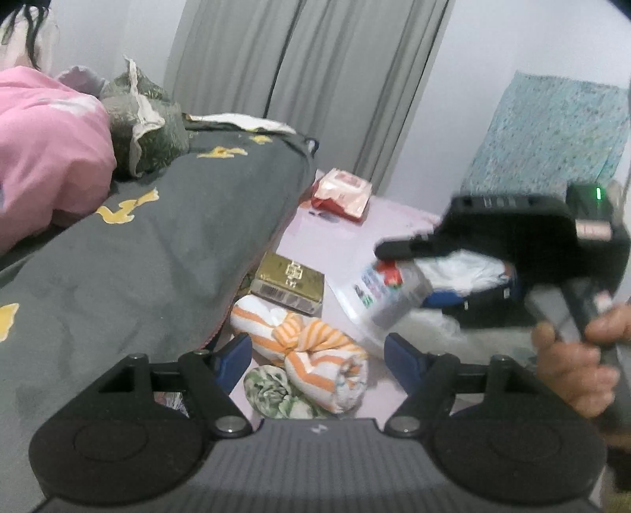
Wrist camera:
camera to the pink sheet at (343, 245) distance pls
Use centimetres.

About 48.7 cm.

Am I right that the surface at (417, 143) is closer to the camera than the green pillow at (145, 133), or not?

No.

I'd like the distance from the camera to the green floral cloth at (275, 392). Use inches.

About 7.8 in.

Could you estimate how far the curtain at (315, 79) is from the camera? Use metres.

About 2.051 m.

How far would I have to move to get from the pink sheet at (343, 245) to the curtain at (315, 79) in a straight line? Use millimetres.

About 2163 mm.

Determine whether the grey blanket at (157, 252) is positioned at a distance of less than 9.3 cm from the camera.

No.

